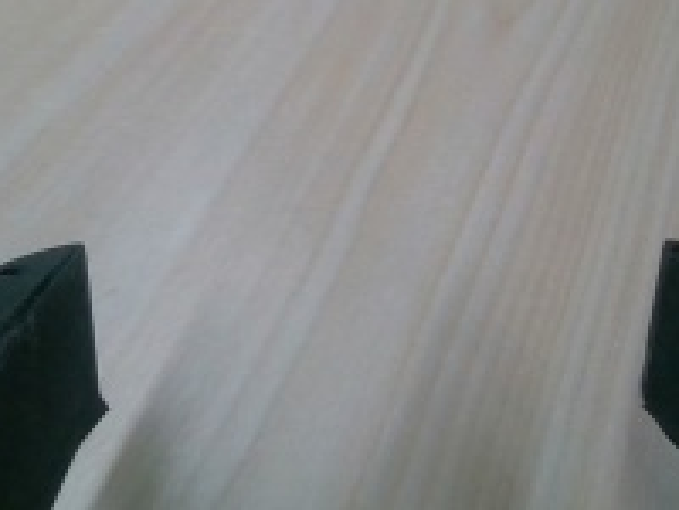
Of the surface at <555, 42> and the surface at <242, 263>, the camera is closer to the surface at <242, 263>.
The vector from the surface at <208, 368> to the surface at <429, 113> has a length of 3.0 inches.
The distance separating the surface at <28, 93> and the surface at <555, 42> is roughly 4.8 inches.
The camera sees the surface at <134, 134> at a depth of 6.0 inches.
